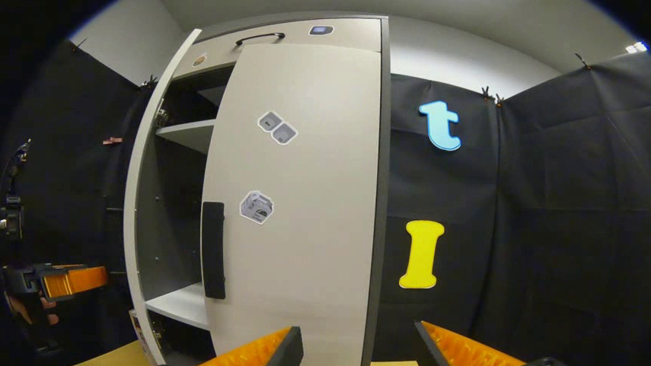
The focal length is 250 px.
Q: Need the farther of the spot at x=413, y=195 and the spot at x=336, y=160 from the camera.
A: spot at x=413, y=195
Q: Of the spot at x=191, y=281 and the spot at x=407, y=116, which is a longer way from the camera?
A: spot at x=407, y=116
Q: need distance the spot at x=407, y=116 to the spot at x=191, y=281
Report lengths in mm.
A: 1108
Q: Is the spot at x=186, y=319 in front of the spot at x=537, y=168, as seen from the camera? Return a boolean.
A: true
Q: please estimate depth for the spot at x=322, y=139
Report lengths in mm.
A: 355
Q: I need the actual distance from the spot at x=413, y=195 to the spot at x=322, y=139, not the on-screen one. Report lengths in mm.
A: 737
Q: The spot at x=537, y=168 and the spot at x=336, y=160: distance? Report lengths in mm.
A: 958
